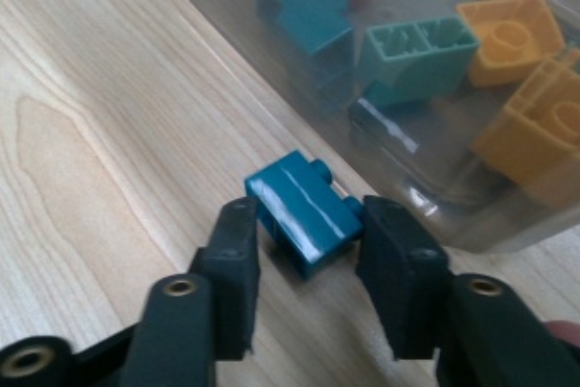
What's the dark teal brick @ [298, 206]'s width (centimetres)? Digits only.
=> 1.9
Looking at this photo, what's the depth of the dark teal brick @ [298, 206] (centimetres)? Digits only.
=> 9.2
